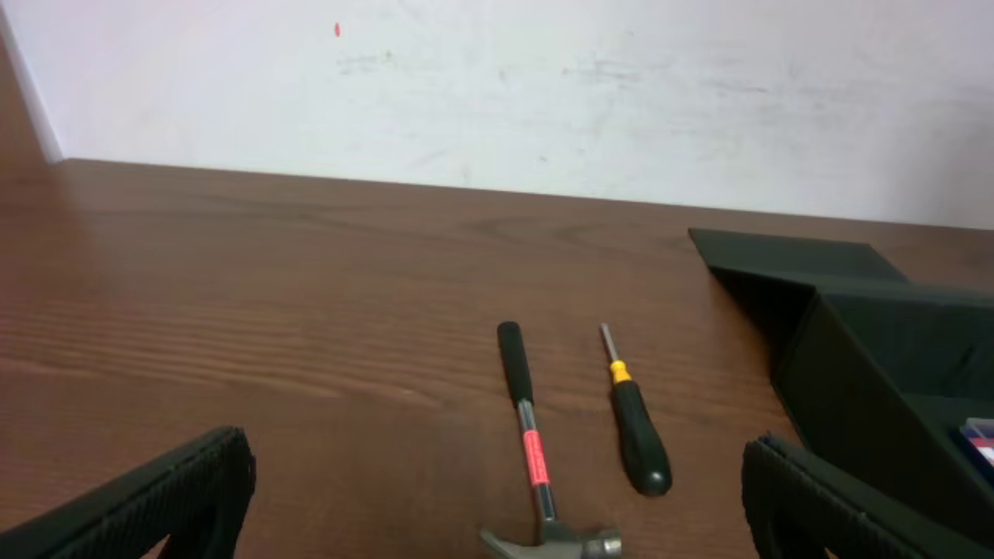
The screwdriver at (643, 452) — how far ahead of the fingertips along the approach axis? 13.8 centimetres.
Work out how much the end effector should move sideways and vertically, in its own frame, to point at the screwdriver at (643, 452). 8.0 centimetres to the right, 13.7 centimetres down.
